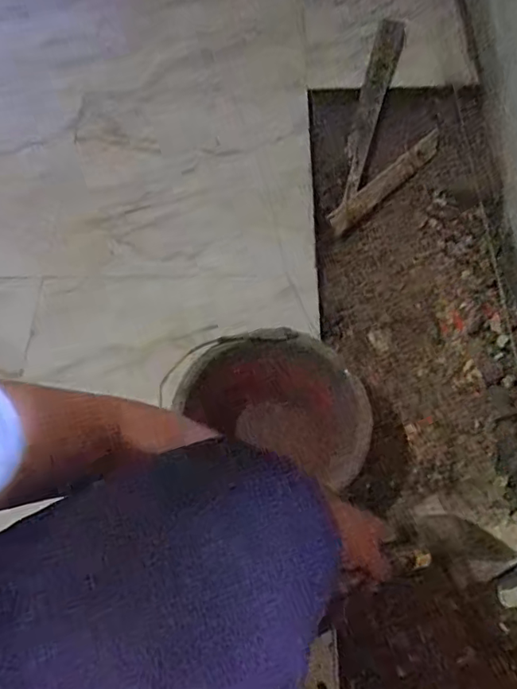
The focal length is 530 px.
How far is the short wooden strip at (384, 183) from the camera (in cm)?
108.0
